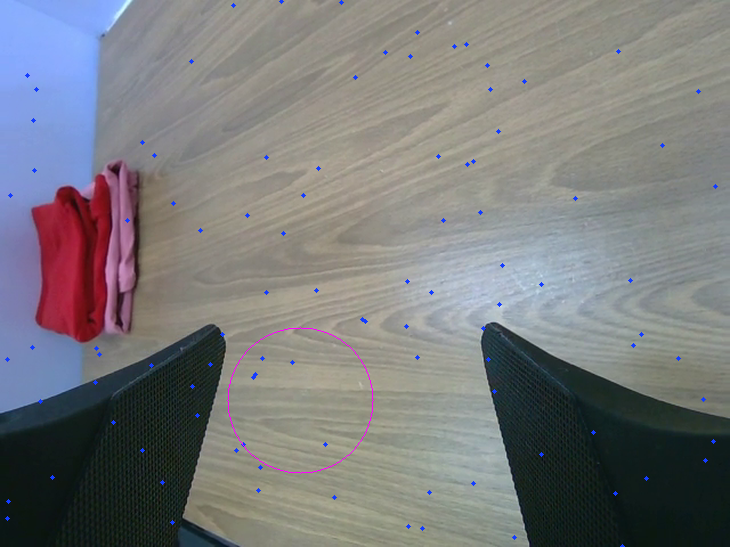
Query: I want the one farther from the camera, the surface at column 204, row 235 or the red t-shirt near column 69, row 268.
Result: the red t-shirt near column 69, row 268
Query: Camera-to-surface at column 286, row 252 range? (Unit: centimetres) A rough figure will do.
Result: About 37 cm from the camera.
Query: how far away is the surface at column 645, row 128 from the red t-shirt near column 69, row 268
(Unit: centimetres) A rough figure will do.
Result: About 65 cm.
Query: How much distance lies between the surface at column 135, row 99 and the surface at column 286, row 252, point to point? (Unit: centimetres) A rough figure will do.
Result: About 44 cm, straight-line.
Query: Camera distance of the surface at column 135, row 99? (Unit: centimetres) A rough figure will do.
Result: It's 64 cm away.
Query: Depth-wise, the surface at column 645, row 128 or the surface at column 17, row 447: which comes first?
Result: Should be the surface at column 17, row 447.
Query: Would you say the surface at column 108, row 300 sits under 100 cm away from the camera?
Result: Yep.
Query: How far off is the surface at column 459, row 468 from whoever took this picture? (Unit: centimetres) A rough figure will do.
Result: Close to 25 cm.
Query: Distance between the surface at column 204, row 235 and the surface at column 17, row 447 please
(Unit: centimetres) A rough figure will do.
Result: Approximately 43 cm.
